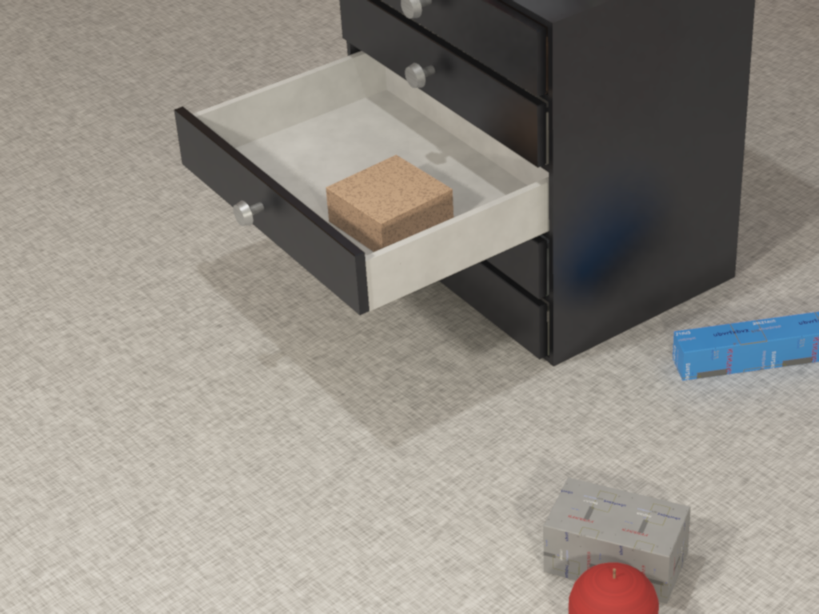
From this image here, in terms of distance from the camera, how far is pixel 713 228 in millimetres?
2015

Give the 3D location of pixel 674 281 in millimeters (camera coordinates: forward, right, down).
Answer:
(2019, 306, -30)

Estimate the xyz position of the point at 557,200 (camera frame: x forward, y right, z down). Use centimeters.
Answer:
(183.6, 15.5, -11.2)

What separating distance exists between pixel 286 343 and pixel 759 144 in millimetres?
722

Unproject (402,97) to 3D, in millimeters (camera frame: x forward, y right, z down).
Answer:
(2103, -8, -251)

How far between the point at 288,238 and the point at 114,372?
0.300 m

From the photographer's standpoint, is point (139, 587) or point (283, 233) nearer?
point (139, 587)

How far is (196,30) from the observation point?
2667mm

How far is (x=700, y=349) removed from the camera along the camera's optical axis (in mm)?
1911

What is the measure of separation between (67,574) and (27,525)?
0.295ft

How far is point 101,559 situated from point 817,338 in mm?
807

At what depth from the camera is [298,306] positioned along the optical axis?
2.082m

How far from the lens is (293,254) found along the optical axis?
72.59 inches

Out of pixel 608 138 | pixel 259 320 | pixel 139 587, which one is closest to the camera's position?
pixel 139 587

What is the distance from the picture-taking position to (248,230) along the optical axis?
87.33 inches

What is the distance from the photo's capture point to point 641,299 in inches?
78.75

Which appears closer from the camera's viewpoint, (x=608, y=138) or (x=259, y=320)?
(x=608, y=138)

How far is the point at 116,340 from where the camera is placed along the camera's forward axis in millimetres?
2046

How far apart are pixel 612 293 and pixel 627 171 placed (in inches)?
6.09

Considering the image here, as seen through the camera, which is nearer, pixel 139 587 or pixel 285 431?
pixel 139 587

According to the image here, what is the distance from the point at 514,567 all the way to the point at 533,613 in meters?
0.064

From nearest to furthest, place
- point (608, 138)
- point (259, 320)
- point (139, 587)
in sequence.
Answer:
point (139, 587)
point (608, 138)
point (259, 320)

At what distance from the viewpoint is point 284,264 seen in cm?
215.4
